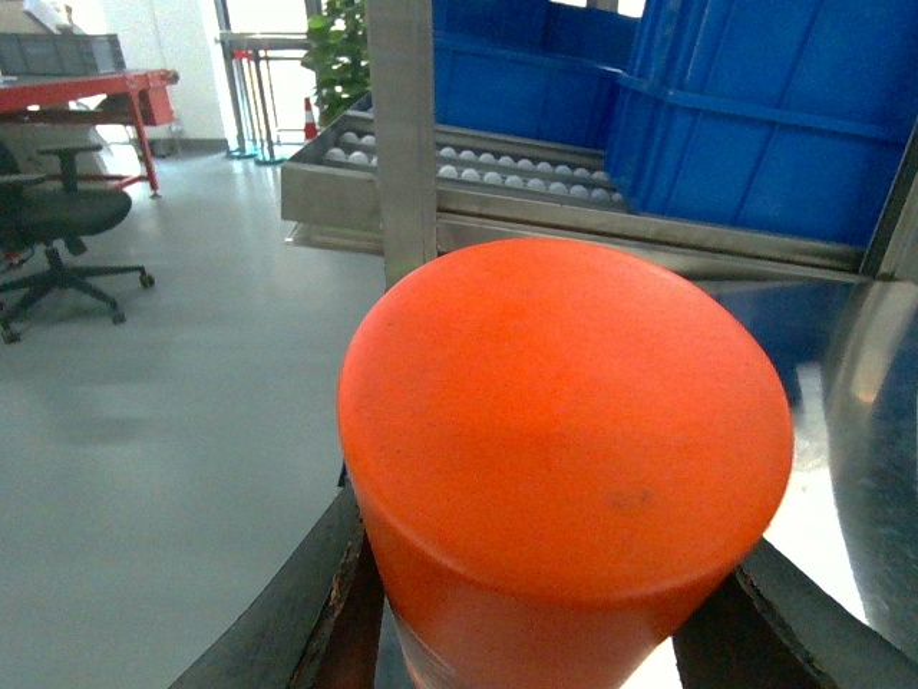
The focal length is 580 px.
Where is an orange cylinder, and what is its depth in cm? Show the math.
Location: (560, 460)
Endpoints: (346, 462), (791, 462)
Span in the image = 791 - 346 = 445 px
True span ~ 4.9 cm
Depth = focal length * true span / span in the image = 580 * 4.9 / 445 = 6.4 cm
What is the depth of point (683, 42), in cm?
71.9
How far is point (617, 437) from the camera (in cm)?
6.1
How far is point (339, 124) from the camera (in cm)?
100.0
